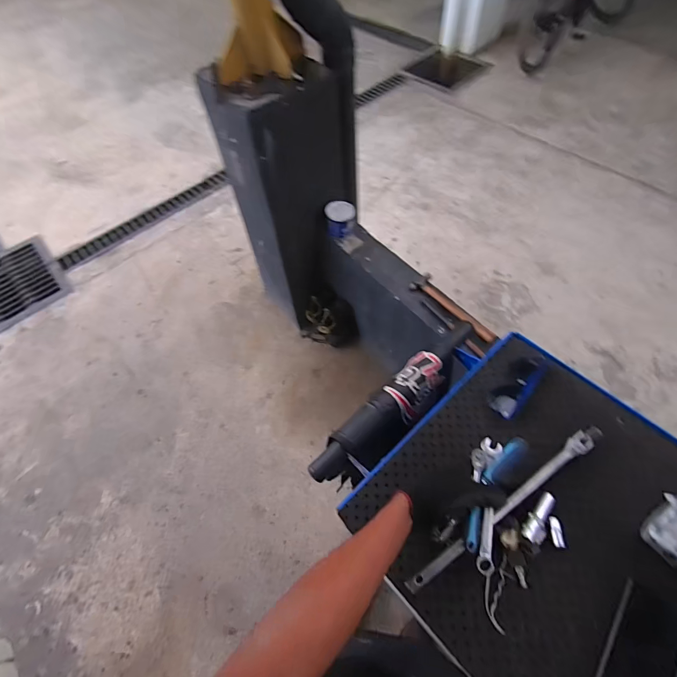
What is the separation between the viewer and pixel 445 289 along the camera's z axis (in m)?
2.005

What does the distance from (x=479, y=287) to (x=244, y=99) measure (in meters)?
1.472

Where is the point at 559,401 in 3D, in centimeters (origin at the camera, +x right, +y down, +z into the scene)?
(38.1, 10.9, 63.9)

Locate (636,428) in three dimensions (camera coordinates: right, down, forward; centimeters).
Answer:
(47.3, 14.3, 59.0)

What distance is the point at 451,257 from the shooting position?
2.184 m

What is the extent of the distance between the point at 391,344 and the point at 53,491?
1531mm

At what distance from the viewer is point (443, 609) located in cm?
50.1

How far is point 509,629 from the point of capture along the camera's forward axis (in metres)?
0.486

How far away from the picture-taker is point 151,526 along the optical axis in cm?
145.2

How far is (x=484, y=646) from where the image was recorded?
1.575 feet

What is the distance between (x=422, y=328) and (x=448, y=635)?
0.907 meters

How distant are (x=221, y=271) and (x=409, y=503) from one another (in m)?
1.988

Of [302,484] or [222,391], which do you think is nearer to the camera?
[302,484]

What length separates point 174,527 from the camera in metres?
1.455

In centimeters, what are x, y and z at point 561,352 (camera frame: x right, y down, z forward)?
(103.6, 6.4, 172.7)

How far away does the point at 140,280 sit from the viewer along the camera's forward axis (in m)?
2.189

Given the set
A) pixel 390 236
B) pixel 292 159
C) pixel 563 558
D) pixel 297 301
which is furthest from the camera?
pixel 390 236

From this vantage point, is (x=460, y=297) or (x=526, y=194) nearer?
(x=460, y=297)

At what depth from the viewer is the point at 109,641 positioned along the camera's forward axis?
126.3cm

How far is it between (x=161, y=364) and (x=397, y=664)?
5.684 ft

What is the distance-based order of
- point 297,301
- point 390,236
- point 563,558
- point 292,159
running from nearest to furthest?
point 563,558 → point 292,159 → point 297,301 → point 390,236

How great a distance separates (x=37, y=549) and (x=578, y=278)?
2773 mm
